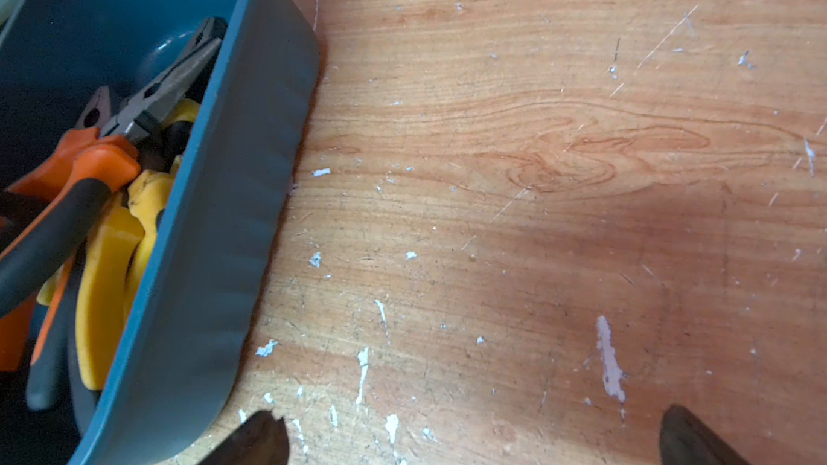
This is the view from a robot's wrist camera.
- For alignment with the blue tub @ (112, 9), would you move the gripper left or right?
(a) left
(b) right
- (a)
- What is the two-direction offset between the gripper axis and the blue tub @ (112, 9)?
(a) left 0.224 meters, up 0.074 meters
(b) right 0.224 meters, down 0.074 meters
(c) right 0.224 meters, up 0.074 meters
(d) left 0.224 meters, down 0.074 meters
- (a)
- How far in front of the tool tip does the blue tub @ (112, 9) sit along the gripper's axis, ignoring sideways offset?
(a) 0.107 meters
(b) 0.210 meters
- (b)
